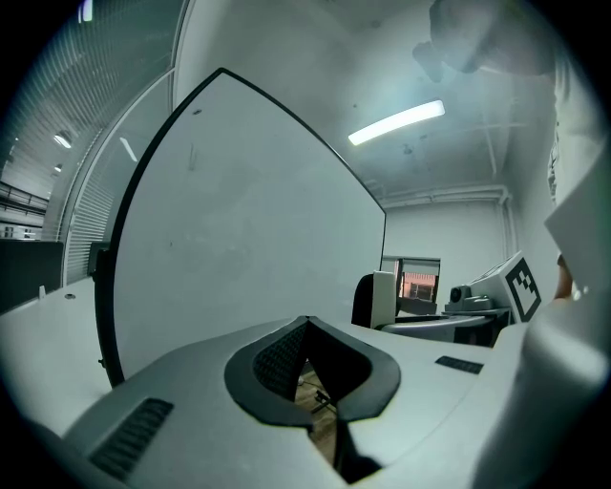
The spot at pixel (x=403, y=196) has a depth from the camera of 2.51 metres.
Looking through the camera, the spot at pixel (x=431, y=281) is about 2.10 metres away.
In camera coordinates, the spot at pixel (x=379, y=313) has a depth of 0.11 metres.
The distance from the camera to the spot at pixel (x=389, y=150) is 1.88 metres.
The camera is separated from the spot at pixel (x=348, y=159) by 2.47 metres.
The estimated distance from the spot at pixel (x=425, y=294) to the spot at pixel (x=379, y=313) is 3.04 metres.
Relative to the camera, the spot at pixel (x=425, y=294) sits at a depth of 2.12 metres.
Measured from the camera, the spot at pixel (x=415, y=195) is 2.30 metres away.
